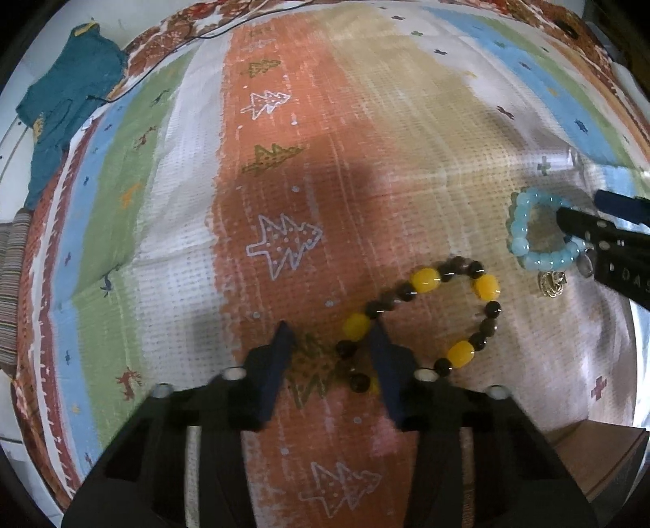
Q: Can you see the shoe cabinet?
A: No
Q: Tell me whether the spot at pixel (121, 328) is closer to the camera than the spot at pixel (484, 329).
A: No
Q: Estimate the real-world distance between the spot at pixel (200, 198) and the striped cloth seen at (365, 142).
A: 11.3 centimetres
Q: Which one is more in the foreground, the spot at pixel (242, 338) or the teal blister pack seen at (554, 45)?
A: Not in view
